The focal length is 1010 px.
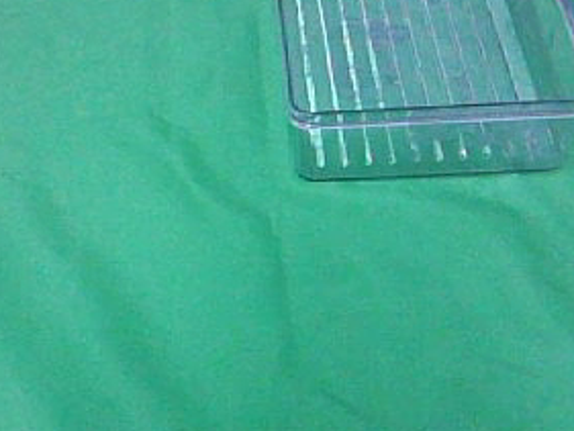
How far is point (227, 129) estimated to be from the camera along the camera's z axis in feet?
1.571

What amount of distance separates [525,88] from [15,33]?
0.851 ft

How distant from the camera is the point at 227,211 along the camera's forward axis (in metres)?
0.449

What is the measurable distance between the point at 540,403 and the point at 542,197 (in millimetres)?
103

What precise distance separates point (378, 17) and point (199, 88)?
10.6 centimetres

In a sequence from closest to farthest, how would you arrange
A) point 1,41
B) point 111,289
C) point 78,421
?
point 78,421
point 111,289
point 1,41

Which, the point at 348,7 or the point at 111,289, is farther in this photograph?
the point at 348,7

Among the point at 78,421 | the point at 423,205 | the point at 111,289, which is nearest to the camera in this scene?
the point at 78,421

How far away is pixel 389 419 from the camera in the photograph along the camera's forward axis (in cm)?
39.1

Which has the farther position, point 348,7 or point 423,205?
point 348,7

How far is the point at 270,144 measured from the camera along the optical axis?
47.4cm

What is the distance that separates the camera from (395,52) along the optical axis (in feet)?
1.686

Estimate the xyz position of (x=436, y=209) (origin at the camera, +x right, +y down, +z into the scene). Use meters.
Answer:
(0.066, -0.003, 0.453)

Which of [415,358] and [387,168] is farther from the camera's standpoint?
[387,168]

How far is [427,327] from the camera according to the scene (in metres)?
0.416

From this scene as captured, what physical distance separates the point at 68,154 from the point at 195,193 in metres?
0.064

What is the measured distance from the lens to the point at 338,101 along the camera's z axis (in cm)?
49.2

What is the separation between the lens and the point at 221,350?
406 millimetres

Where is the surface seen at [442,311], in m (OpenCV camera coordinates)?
(0.063, 0.039, 0.422)

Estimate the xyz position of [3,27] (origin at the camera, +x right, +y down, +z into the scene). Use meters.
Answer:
(-0.149, -0.098, 0.517)

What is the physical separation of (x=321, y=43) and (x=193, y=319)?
0.176 m

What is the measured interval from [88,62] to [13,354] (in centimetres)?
16.9

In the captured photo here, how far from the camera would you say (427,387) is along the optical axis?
0.400 meters
